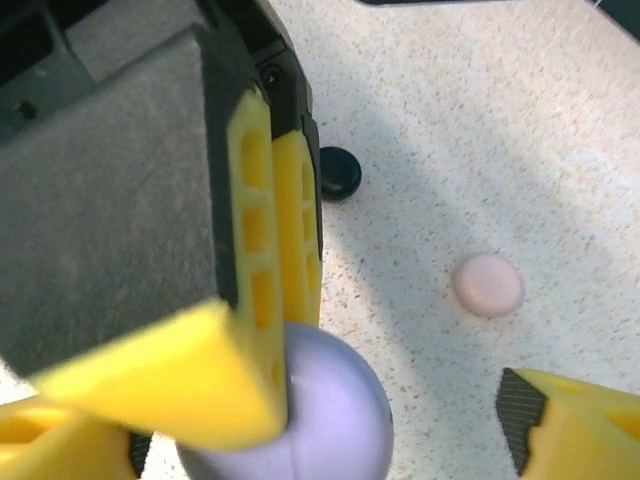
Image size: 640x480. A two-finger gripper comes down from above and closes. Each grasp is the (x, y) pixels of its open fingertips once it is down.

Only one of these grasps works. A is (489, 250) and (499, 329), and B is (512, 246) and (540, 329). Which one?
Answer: A

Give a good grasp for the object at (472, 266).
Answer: [[456, 250], [514, 327]]

